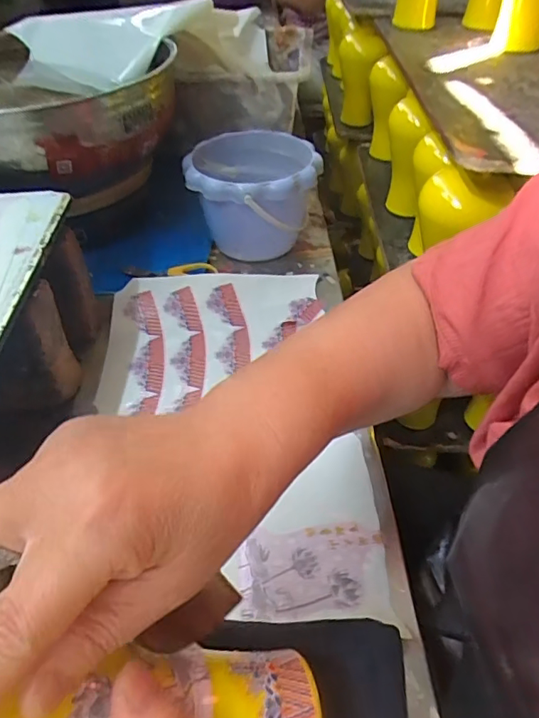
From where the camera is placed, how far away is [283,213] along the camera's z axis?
580 millimetres

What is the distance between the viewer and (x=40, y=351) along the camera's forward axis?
1.387 feet

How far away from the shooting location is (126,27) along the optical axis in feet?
2.188

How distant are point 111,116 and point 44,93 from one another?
0.185 meters

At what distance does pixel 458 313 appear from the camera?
1.001 feet

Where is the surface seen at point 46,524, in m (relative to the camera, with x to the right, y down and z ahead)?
(-0.072, 0.053, 0.166)

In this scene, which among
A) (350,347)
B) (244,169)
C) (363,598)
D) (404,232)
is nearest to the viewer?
(350,347)

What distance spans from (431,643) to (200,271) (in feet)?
1.417

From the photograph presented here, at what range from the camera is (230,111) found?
78.0cm

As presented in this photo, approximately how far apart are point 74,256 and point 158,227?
0.178 metres

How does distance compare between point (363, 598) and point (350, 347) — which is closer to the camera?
point (350, 347)

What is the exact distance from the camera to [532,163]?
491 millimetres

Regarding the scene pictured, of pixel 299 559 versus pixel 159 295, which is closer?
pixel 299 559

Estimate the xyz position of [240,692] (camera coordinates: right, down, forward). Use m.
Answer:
(-0.012, 0.136, 0.212)

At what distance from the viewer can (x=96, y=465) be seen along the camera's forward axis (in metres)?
0.173

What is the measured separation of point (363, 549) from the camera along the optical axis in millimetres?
376

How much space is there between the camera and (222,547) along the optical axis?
0.199m

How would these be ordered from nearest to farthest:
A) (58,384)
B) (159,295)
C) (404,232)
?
(58,384) < (159,295) < (404,232)

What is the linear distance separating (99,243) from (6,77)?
0.302 metres

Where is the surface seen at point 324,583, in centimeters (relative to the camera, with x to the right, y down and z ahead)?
(3.8, 15.6, 36.0)

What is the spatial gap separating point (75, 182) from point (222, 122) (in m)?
0.324

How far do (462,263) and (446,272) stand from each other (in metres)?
0.013

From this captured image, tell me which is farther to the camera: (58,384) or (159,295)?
(159,295)
